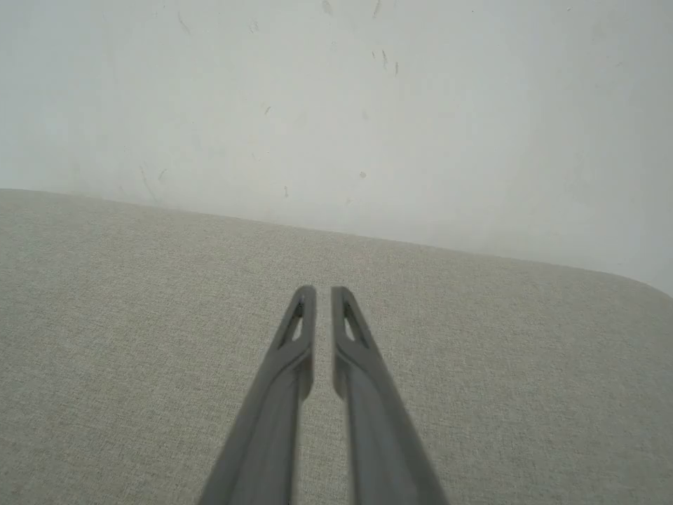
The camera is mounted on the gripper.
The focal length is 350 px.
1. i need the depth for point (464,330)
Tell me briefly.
Looks like 30.8 cm.
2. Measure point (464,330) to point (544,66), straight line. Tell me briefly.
About 34.9 cm apart.
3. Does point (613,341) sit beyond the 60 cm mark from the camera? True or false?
False
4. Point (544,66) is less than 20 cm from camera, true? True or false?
False
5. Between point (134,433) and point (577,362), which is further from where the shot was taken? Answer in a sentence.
Point (577,362) lies farther out.
